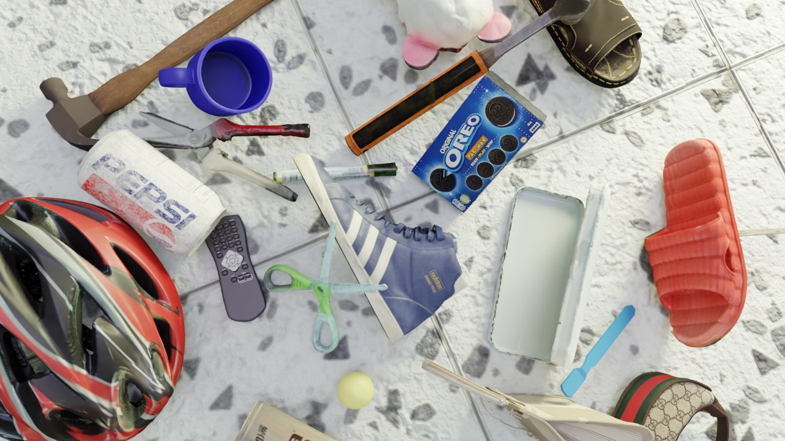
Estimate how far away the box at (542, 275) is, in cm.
65.4
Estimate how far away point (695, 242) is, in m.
0.62
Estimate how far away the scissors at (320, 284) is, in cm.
60.1
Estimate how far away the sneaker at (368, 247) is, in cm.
62.1
